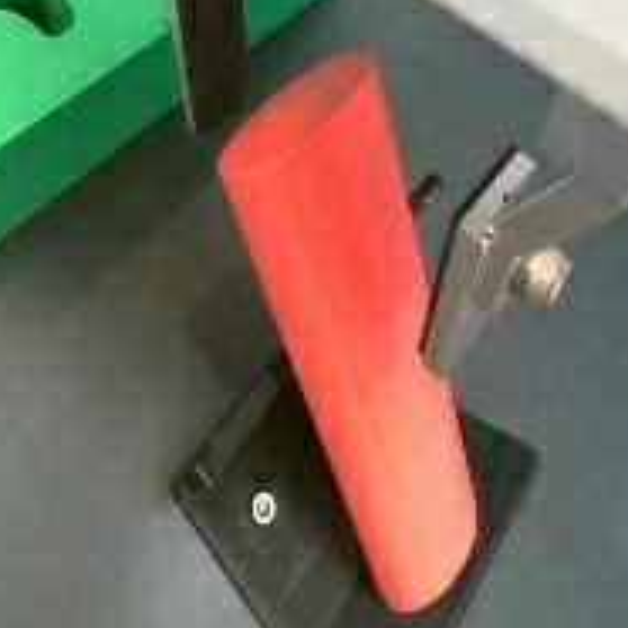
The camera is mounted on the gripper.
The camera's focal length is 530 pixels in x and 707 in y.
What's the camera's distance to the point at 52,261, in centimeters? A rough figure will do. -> 21 centimeters
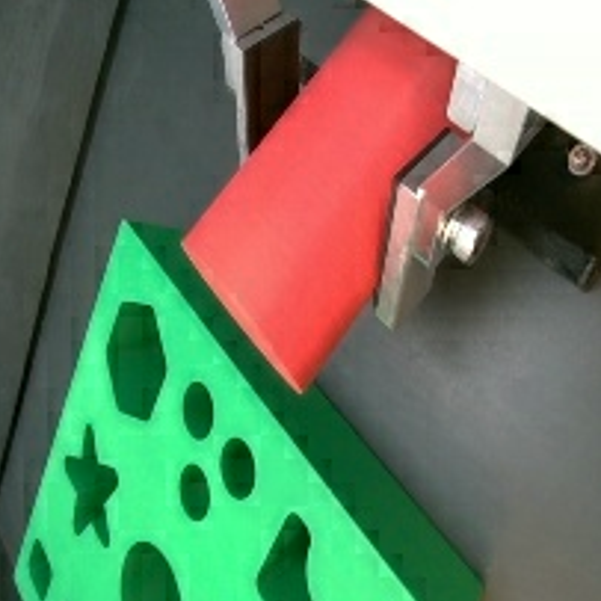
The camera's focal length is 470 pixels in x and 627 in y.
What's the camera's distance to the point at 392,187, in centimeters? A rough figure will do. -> 12 centimeters
